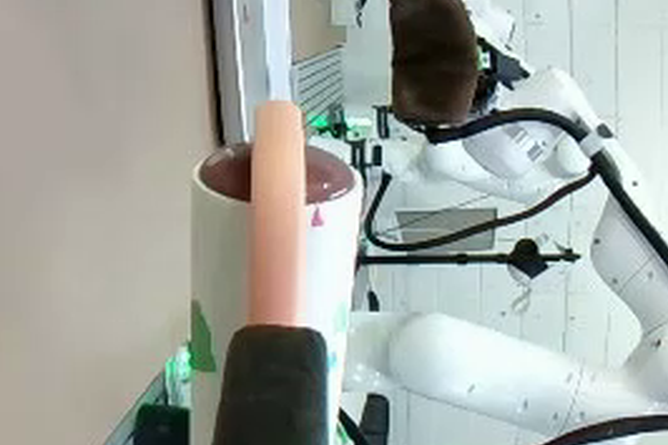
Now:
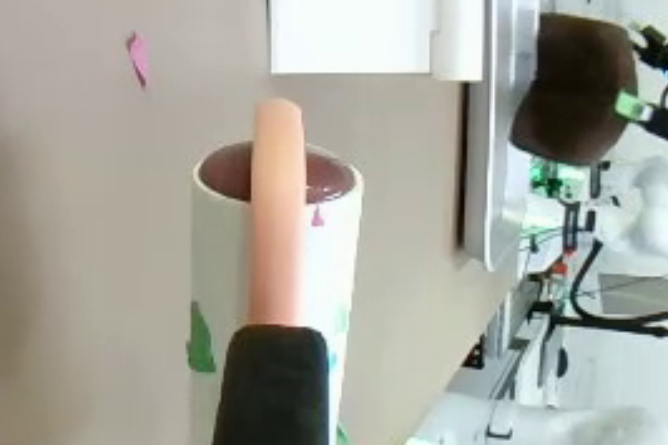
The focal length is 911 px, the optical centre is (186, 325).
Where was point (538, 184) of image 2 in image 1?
[325, 128]
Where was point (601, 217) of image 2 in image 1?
[387, 151]
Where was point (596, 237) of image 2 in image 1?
[384, 170]
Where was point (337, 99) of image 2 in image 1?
out of view
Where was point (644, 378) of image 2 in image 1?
[455, 306]
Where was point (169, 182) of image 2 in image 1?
out of view
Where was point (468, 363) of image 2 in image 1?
hidden
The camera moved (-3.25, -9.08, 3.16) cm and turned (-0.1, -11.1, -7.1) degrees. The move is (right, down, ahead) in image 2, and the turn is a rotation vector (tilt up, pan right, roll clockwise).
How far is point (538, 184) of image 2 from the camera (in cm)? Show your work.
In image 1: (325, 128)
Lens distortion: too large to triangulate
Depth by eye: about 242.6 cm
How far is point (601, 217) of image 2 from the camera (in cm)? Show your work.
In image 1: (387, 151)
Lens distortion: too large to triangulate
Depth by eye: about 216.4 cm
